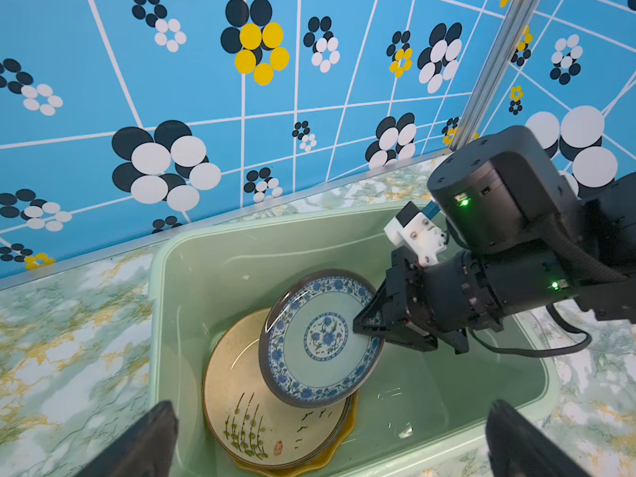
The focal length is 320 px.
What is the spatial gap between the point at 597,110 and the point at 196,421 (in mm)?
842

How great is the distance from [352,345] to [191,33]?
1.443ft

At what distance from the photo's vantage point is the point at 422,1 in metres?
0.579

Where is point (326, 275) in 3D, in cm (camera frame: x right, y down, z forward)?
(1.1, 4.2, 38.3)

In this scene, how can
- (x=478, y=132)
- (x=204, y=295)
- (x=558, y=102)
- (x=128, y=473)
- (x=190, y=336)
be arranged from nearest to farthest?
(x=128, y=473) < (x=190, y=336) < (x=204, y=295) < (x=558, y=102) < (x=478, y=132)

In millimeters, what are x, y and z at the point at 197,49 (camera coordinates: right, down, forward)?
(-171, -253, 457)

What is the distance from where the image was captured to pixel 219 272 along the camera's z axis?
0.389 metres

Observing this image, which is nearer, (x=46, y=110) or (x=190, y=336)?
(x=190, y=336)

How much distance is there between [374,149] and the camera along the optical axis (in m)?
0.782

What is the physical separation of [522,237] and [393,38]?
54.1 cm

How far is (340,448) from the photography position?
406mm

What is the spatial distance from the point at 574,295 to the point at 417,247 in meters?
0.145

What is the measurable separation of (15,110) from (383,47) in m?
0.574

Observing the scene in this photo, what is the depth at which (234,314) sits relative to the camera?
0.459 metres

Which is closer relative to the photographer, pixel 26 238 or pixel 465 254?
pixel 465 254

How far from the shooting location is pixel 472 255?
245 mm

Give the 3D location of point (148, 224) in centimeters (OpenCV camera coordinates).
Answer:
(-31.6, -2.5, 60.0)

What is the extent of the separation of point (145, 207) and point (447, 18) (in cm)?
67.6

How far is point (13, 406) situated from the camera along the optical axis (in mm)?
400

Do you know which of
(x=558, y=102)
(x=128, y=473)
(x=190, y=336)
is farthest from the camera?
(x=558, y=102)

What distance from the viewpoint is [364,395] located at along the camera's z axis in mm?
448

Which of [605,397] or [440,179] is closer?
[440,179]

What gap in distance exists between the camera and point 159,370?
260 millimetres
